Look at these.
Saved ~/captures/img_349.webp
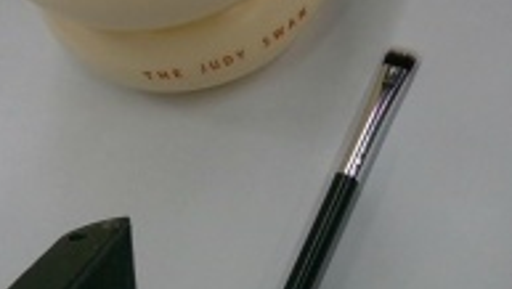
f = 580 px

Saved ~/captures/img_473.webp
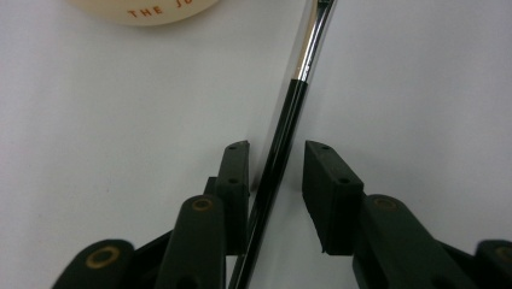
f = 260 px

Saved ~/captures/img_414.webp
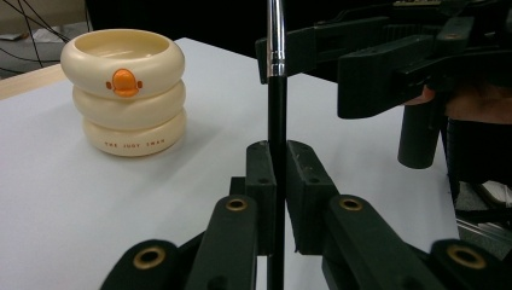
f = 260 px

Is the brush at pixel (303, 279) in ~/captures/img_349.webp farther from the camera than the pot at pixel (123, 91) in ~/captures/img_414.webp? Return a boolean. False
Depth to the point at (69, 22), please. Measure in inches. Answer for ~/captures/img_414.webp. 51.3in.
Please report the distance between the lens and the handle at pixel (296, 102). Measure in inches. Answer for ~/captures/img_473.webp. 4.5in.
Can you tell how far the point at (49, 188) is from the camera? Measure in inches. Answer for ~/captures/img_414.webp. 8.7in.
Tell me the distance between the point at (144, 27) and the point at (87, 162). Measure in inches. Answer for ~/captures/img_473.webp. 2.7in.
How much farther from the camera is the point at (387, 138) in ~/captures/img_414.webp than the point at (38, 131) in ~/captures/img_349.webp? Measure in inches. 5.9in.
